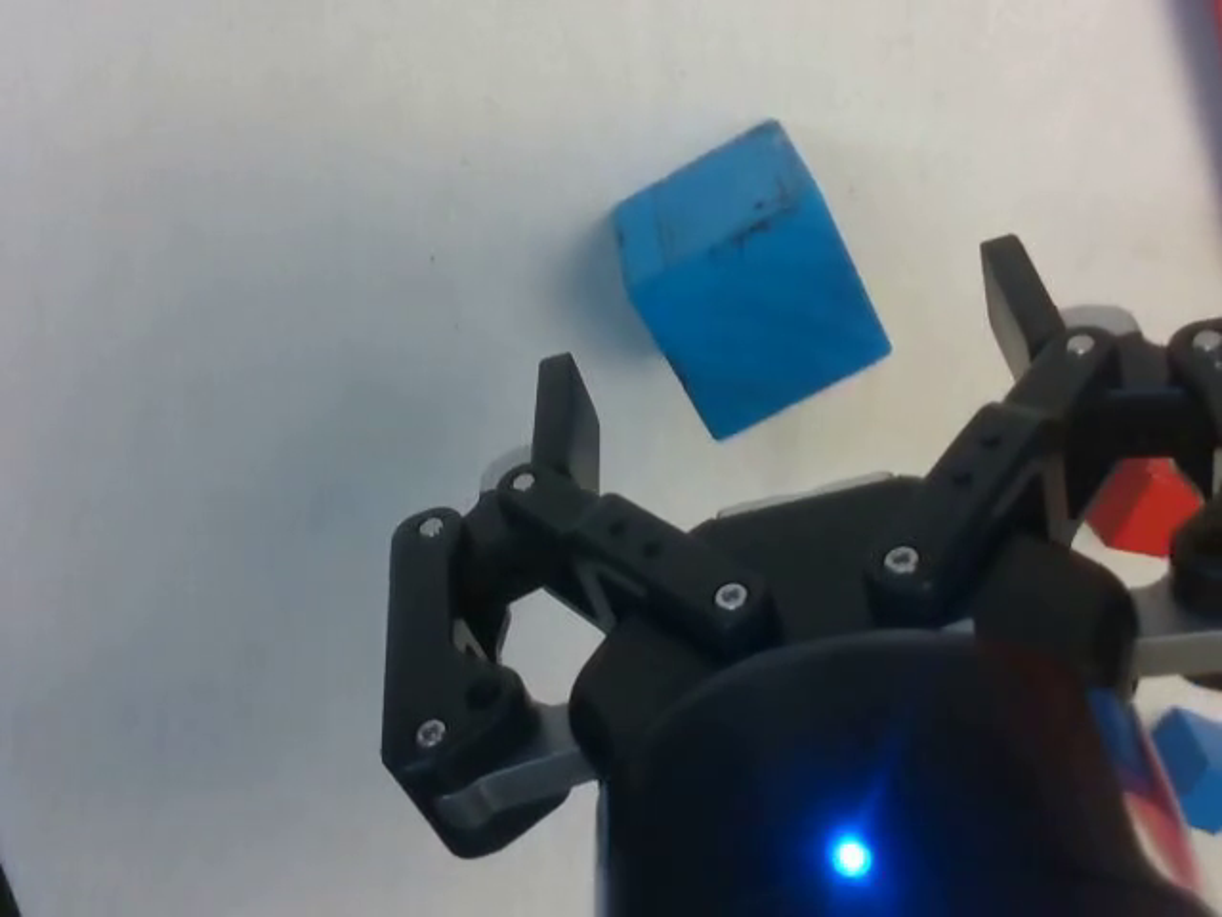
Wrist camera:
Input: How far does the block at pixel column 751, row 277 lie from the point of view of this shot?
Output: approx. 25.2 centimetres
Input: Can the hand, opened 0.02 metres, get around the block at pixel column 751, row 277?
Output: no
